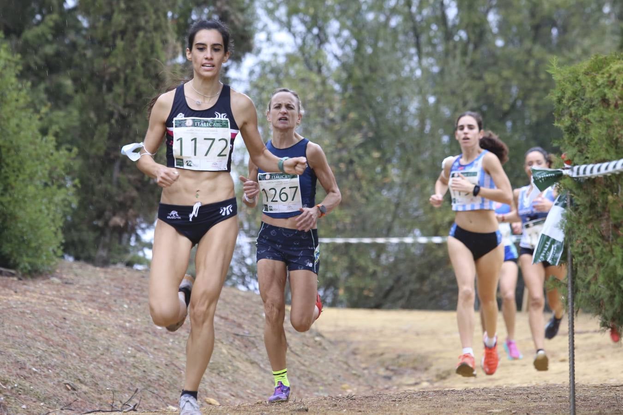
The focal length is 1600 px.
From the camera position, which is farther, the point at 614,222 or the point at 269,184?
the point at 269,184

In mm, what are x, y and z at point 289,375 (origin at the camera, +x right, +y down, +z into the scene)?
(-268, 2053, 19531)

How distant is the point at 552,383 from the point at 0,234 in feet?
22.3

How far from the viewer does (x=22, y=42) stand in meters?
32.3

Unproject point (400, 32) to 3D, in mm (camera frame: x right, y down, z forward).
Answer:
(3027, -5983, 54375)

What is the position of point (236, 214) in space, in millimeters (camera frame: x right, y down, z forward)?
(-482, 43, 10203)

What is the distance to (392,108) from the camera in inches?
1940

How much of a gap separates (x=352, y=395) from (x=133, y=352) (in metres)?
3.72

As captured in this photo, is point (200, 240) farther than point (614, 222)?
Yes

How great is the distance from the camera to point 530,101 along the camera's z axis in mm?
54219

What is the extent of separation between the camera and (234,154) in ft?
131

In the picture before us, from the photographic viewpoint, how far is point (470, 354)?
591 inches

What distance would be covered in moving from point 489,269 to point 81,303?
4.63 m

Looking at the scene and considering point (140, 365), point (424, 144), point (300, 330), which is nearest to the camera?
point (300, 330)

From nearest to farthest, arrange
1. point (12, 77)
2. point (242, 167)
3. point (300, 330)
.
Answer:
point (300, 330)
point (12, 77)
point (242, 167)

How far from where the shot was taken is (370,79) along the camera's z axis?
50.2m

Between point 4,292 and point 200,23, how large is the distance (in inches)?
273

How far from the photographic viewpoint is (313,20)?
55.2 metres

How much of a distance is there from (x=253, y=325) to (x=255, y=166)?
10.8 metres

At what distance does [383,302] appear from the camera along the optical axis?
46.6 m

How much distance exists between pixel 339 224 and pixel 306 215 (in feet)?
108

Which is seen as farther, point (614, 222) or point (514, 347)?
point (514, 347)

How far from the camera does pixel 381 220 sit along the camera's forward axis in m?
44.4
